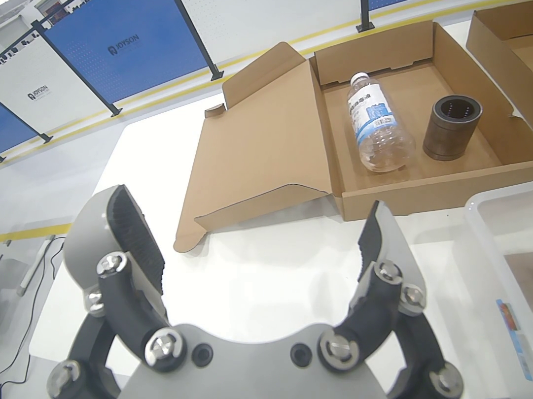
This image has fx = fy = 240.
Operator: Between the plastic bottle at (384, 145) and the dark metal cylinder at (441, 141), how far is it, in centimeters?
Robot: 7.3
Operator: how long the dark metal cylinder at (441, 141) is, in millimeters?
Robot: 83
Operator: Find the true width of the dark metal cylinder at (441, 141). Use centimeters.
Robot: 5.0
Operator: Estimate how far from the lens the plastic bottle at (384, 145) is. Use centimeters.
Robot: 29.2
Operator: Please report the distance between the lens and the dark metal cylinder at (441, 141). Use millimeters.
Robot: 287
